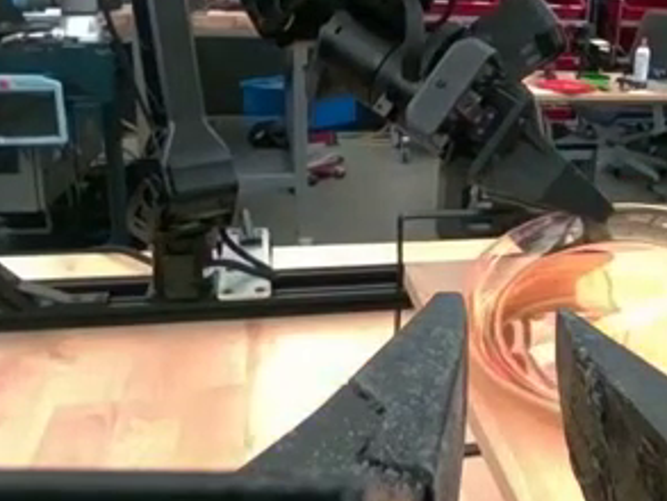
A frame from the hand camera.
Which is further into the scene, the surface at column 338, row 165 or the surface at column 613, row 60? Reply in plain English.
the surface at column 338, row 165

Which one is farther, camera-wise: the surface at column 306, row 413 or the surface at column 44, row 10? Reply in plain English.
It would be the surface at column 44, row 10.

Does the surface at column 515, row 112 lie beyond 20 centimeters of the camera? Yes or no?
yes

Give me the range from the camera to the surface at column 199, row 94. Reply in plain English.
Roughly 66.7 centimeters from the viewpoint.

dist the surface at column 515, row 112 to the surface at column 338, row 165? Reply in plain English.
I'd say 354.9 centimeters.

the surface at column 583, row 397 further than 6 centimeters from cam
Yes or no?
yes

